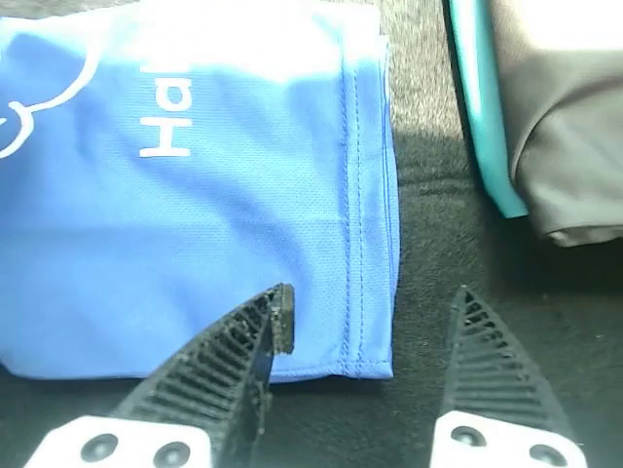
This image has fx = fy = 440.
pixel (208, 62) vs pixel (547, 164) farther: Pixel (208, 62).
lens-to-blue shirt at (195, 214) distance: 181 mm.
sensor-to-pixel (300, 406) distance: 198 mm.
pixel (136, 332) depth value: 182 mm.
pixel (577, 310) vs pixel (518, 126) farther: Pixel (577, 310).
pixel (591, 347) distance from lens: 197 mm.
